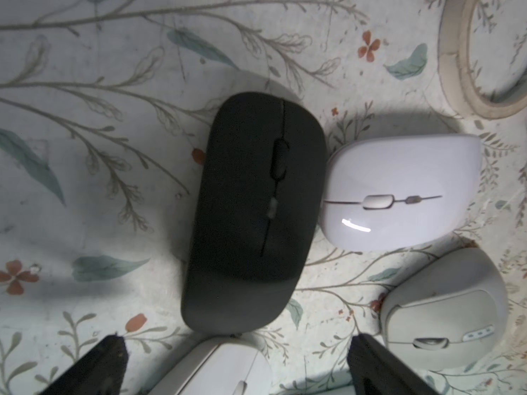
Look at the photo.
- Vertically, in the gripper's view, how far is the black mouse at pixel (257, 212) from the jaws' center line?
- 4.3 cm up
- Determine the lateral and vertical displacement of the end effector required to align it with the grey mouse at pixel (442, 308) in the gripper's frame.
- 13.1 cm to the right / 3.1 cm down
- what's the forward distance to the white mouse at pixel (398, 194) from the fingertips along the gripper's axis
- about 4.6 cm
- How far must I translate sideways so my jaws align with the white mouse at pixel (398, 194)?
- 8.1 cm to the right
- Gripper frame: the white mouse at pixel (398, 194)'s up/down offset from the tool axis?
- 4.2 cm up
